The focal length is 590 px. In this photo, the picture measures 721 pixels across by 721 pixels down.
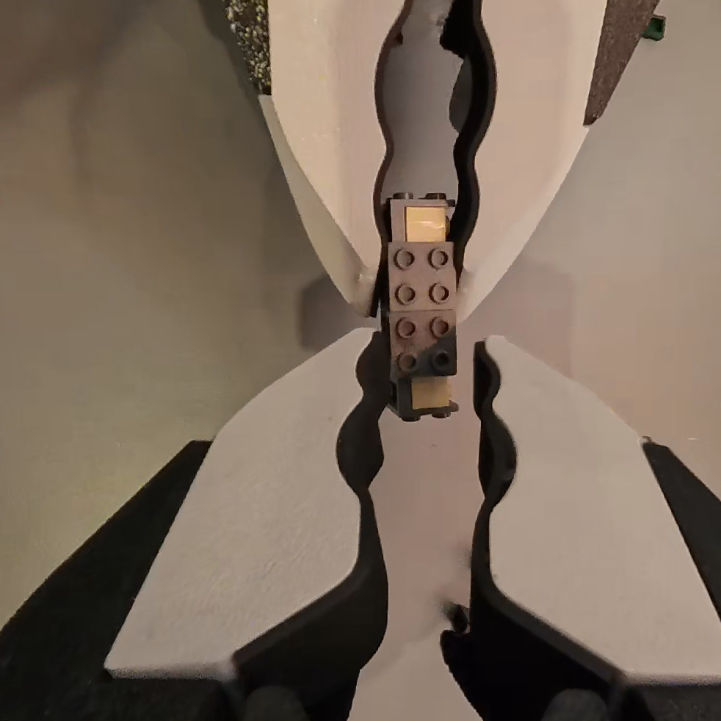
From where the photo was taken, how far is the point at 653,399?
229 mm

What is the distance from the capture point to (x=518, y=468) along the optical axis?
8.6 centimetres

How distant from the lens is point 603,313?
8.85 inches

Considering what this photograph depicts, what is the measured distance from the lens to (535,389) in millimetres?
103

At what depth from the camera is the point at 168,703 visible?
0.061m

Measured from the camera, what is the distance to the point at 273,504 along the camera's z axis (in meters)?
0.084

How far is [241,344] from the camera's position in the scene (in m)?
0.213

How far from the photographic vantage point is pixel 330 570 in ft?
0.239

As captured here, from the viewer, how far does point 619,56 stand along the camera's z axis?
12.1cm
